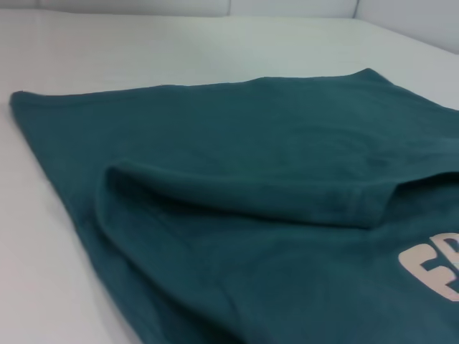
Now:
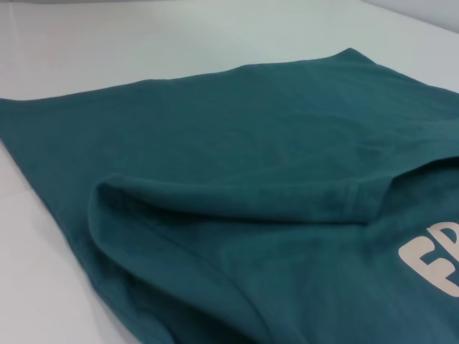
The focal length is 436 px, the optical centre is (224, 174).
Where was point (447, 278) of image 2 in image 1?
[446, 285]
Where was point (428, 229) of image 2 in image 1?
[431, 238]
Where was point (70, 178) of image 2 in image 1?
[83, 167]
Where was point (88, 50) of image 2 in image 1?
[112, 55]
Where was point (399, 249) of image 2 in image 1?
[400, 255]
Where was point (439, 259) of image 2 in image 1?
[440, 266]
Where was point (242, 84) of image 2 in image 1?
[257, 95]
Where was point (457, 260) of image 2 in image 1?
[457, 269]
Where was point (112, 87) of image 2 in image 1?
[132, 90]
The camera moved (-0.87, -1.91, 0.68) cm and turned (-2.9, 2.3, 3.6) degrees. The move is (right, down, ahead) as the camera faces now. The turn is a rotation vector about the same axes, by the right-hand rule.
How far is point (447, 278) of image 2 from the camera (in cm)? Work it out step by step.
In image 1: (446, 285)
Lens distortion: small
With the camera's turn undone = (446, 285) rotated by (2.9, -2.3, -3.6) degrees = (428, 247)
Shift in y = 247 − 278 = -31 px
Pixels from centre = 247 − 174 = 73 px
Depth = (focal length × move down − pixels from centre × move ahead) ÷ shift = (436 × (-1.91) − 73 × 0.68) ÷ (-31) = (-832.76 − 49.64) ÷ (-31) = -882.4 ÷ (-31) = 28.5 cm
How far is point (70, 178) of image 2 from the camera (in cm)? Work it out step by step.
In image 1: (83, 167)
Lens distortion: small
With the camera's turn undone = (83, 167) rotated by (2.9, -2.3, -3.6) degrees = (62, 154)
Shift in y = 154 − 178 = -24 px
Pixels from centre = 154 − 174 = -20 px
Depth = (focal length × move down − pixels from centre × move ahead) ÷ shift = (436 × (-1.91) − (-20) × 0.68) ÷ (-24) = (-832.76 − (-13.6)) ÷ (-24) = -819.16 ÷ (-24) = 34.1 cm
